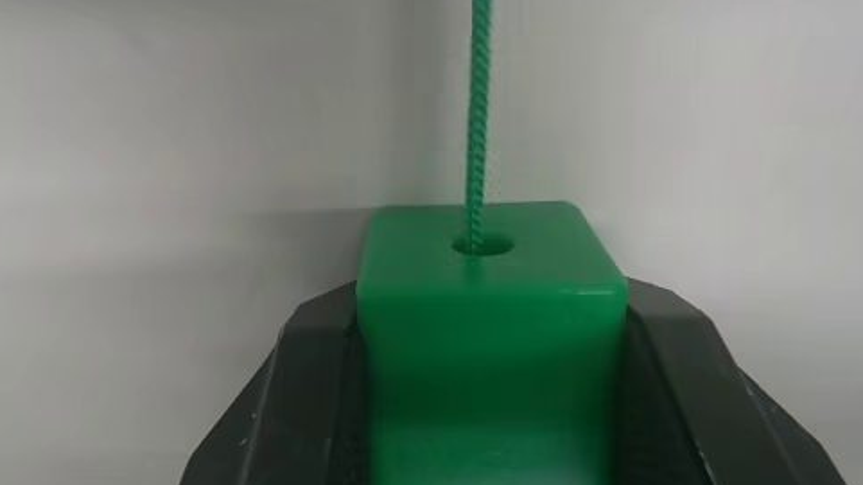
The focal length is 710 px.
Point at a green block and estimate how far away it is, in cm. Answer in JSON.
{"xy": [492, 349], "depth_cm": 7.6}
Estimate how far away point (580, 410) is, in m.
0.08
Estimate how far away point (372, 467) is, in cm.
8.4
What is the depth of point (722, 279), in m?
0.10
